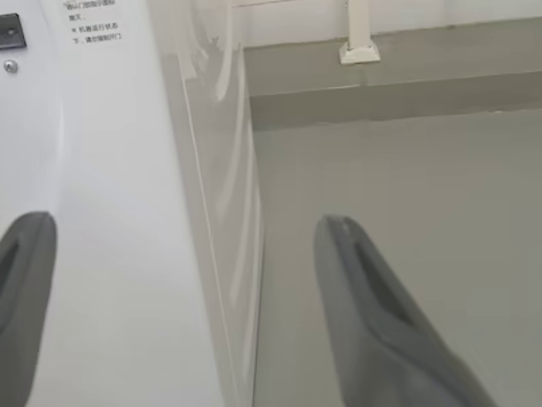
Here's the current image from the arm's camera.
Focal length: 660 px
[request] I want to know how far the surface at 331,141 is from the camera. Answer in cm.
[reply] Around 111.3 centimeters
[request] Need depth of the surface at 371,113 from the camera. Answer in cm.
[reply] Around 112.8 centimeters
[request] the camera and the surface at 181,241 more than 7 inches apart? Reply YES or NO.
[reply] YES
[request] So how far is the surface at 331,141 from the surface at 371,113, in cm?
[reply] Around 8.5 centimeters
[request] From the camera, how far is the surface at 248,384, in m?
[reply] Around 0.633 meters
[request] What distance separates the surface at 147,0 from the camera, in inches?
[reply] Around 13.2 inches
